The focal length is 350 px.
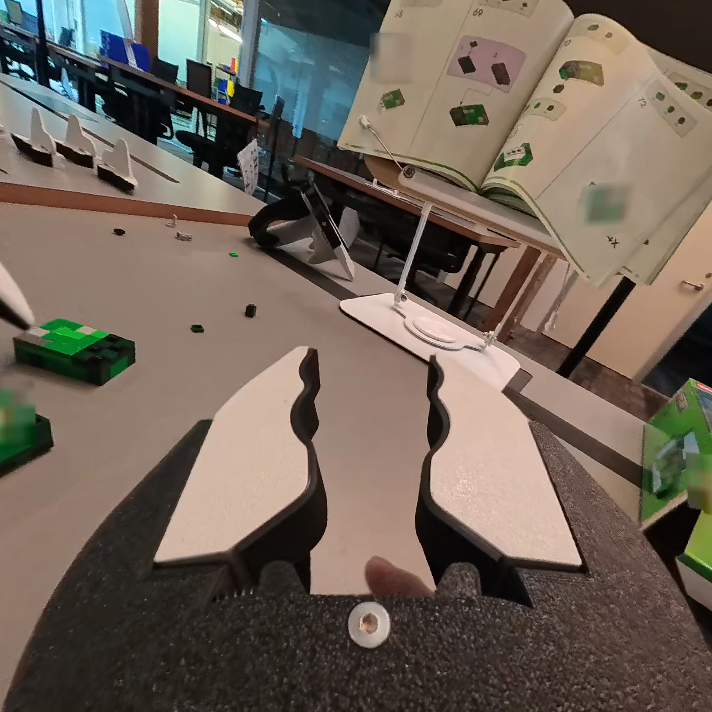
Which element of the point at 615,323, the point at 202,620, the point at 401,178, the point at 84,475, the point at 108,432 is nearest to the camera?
the point at 202,620

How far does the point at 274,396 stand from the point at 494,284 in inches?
152.73

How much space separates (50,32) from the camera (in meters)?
5.19

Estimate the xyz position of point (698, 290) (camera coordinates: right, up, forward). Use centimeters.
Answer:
(277.5, 51.5, 276.2)

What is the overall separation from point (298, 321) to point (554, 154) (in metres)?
0.28

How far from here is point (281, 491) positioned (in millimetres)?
72

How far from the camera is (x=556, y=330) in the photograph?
11.407 ft

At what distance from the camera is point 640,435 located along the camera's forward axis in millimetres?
409

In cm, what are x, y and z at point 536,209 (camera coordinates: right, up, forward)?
(16.1, 12.8, 31.5)

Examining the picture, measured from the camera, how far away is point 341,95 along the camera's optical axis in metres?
4.49

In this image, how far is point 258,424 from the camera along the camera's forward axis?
90mm

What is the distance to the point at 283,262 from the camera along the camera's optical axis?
54.3 centimetres

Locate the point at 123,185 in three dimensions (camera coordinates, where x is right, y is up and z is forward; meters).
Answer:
(-0.316, 0.230, 0.521)

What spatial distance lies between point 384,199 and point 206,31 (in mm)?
5627

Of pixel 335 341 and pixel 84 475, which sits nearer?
pixel 84 475

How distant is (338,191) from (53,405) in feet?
6.95

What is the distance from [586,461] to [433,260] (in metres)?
2.26

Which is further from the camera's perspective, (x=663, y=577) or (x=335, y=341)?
(x=335, y=341)

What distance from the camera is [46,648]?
0.05 metres

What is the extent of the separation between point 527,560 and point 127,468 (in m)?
0.19

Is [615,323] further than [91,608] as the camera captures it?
Yes

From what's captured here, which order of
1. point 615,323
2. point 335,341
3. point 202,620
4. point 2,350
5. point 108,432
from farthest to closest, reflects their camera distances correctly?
point 615,323 > point 335,341 > point 2,350 > point 108,432 > point 202,620

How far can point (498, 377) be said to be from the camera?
16.27 inches
